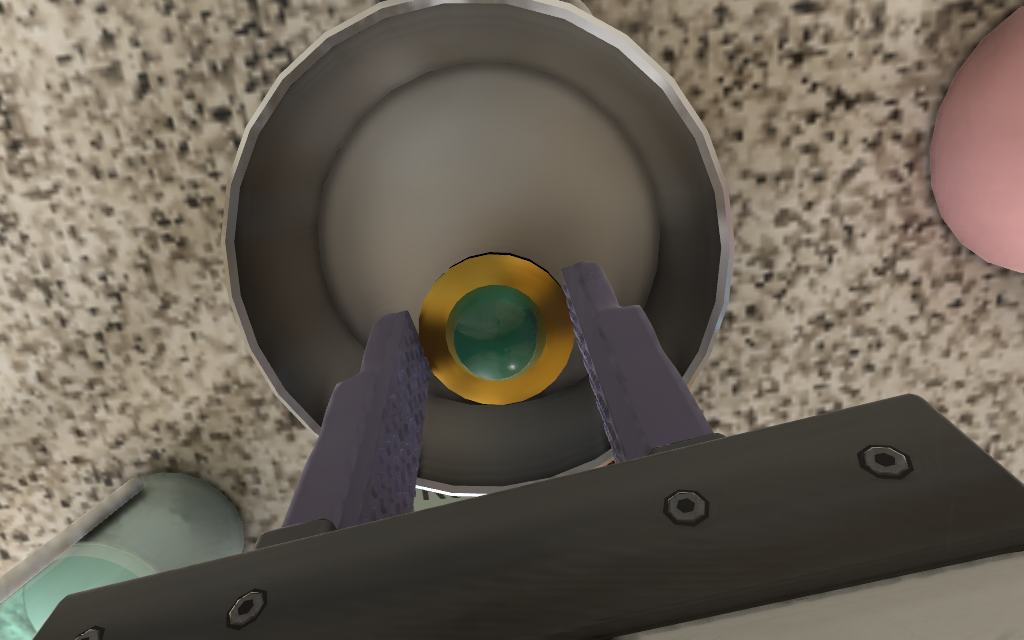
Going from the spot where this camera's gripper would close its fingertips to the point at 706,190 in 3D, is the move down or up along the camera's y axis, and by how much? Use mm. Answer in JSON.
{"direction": "up", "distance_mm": 39}

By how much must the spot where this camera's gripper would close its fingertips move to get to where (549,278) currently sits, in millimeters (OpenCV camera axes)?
(16, -11, -6)

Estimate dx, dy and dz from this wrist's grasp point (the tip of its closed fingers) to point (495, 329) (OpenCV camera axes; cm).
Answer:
(0.1, 0.3, -1.3)

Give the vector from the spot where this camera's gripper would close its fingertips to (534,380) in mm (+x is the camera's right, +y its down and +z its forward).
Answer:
(12, 18, 0)

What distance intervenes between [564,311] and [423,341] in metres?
0.041

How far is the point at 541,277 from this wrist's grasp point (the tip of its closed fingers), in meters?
0.018

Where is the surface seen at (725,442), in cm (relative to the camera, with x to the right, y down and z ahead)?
(2.5, 1.4, 6.3)

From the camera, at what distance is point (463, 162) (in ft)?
0.705

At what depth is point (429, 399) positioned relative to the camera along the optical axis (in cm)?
23.6

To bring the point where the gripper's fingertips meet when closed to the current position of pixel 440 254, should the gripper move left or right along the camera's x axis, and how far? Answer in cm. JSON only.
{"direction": "left", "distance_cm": 2.4}

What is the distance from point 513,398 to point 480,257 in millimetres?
42

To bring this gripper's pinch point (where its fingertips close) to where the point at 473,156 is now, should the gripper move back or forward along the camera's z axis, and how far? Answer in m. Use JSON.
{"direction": "forward", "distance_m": 0.062}

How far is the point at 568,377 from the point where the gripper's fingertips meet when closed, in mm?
93

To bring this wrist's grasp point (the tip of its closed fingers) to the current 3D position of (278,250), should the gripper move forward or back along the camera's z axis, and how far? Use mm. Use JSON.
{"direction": "forward", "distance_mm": 38}

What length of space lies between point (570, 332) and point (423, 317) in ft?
0.135

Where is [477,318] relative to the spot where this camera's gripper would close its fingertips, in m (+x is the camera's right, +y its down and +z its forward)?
(-0.004, 0.000, -0.012)

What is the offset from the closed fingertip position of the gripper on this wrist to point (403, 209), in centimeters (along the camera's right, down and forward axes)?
(-3.9, -4.5, 6.7)

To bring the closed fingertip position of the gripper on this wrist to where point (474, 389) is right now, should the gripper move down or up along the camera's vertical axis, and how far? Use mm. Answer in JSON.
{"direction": "down", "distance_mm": 20}

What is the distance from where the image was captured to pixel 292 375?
0.597 feet

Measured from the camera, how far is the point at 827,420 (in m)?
0.062
